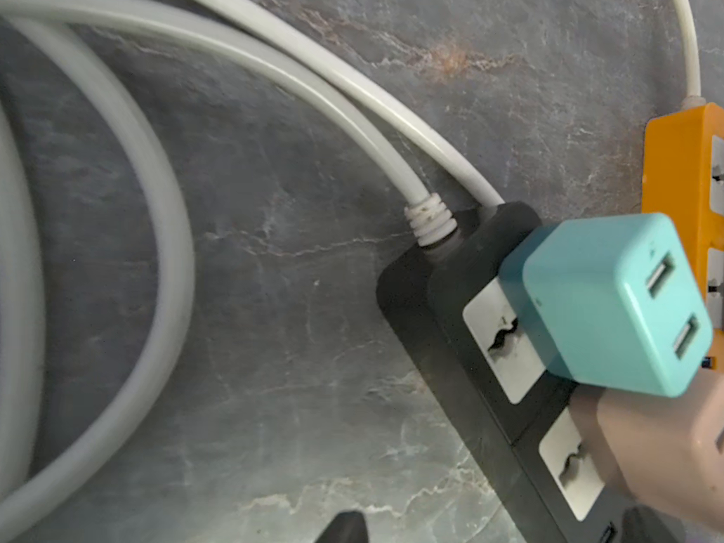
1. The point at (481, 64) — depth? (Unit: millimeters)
171 millimeters.
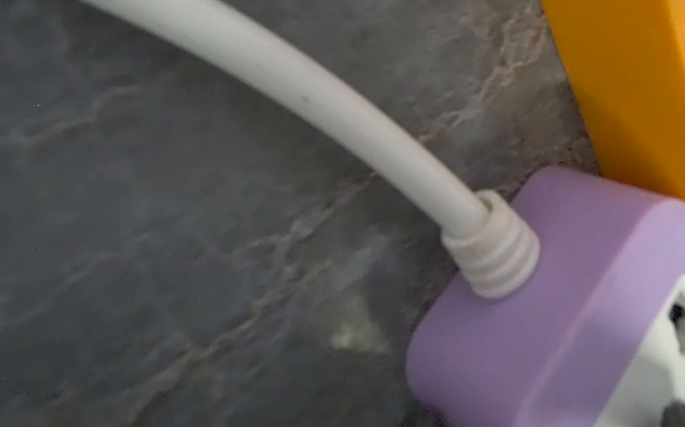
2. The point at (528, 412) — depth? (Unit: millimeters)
79 millimeters.
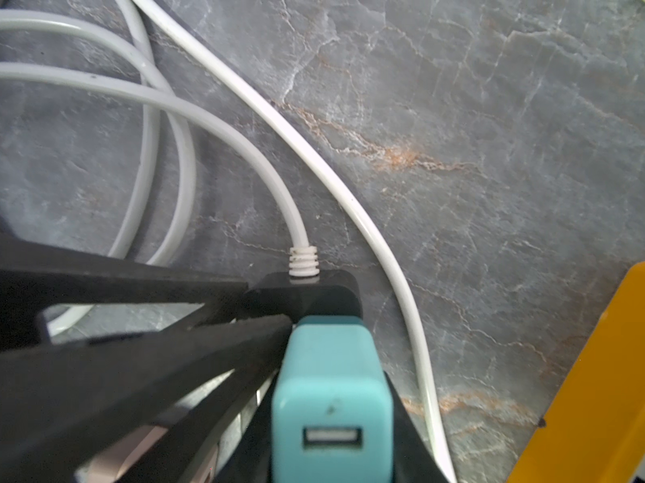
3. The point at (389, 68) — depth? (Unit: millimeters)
128 millimeters.
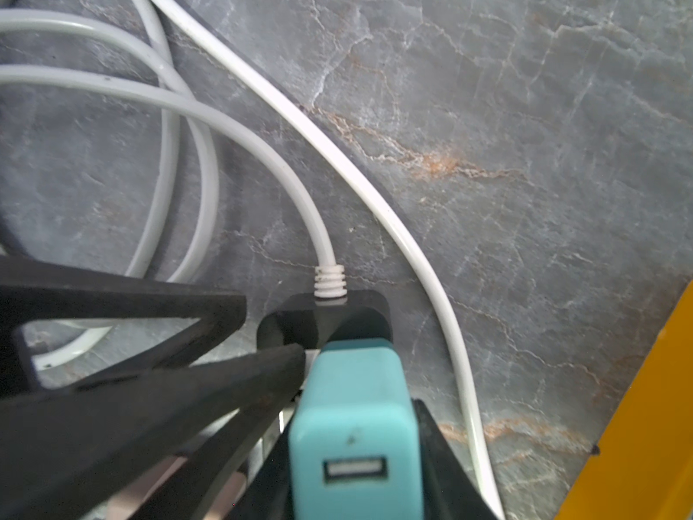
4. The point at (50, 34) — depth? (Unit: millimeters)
143 millimeters.
